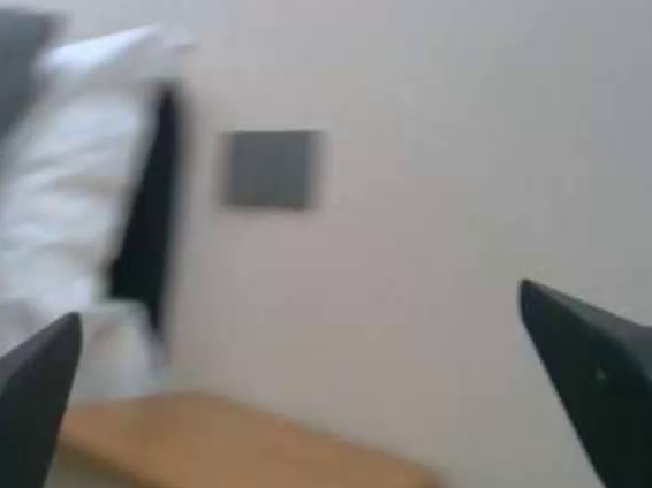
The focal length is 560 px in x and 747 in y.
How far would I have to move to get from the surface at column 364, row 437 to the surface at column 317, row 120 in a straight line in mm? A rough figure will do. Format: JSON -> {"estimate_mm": 369}
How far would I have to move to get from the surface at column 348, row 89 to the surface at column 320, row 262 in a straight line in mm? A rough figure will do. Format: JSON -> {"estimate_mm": 203}
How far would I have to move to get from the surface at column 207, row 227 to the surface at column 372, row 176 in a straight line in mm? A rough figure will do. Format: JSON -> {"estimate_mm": 312}
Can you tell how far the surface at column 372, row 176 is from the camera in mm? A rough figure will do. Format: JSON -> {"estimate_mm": 838}
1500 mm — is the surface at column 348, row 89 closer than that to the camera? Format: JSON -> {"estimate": true}
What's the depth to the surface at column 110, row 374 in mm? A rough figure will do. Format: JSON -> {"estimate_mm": 779}
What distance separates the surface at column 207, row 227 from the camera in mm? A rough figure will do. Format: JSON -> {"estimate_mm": 975}
